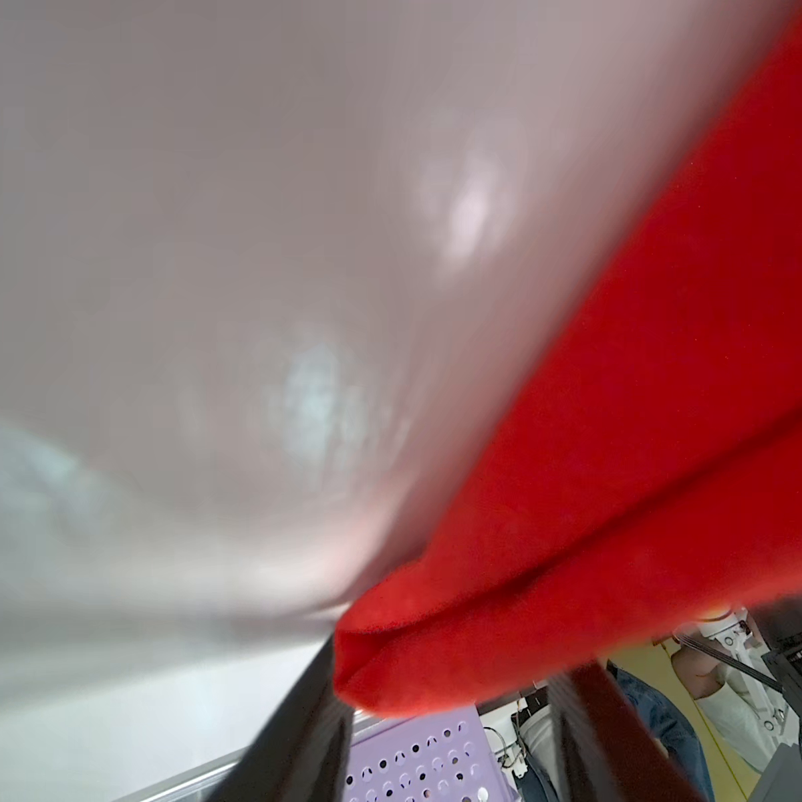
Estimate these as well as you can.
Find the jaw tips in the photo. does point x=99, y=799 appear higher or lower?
lower
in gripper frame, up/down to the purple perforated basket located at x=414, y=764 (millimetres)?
down 361mm
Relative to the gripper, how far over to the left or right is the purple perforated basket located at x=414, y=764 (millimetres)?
left 17mm
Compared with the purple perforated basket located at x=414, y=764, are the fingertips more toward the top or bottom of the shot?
top
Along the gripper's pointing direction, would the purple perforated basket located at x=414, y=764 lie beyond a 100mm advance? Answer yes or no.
yes
